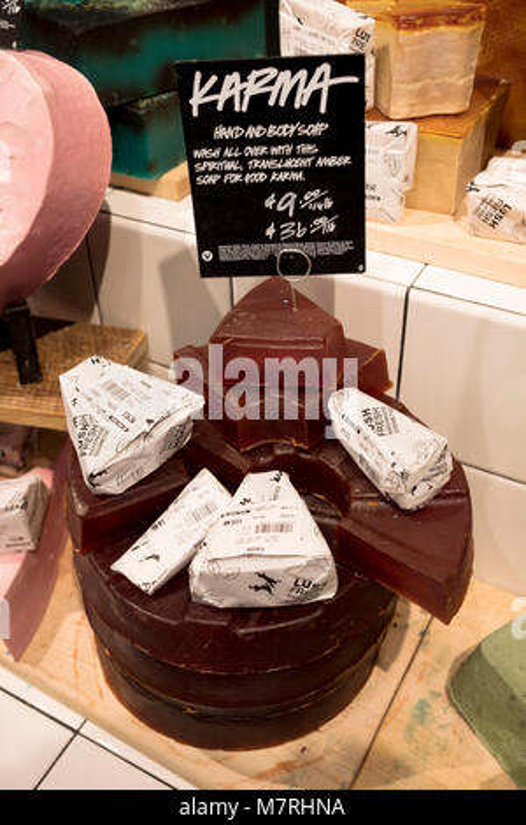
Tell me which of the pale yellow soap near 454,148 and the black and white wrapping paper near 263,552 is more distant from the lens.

pale yellow soap

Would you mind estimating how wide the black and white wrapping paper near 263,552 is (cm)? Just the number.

11.9

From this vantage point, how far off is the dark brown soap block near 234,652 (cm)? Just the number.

98.0

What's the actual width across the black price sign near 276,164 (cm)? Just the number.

15.5

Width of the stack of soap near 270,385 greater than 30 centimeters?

no

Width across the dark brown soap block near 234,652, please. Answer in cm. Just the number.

24.2

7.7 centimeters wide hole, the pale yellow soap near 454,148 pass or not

no

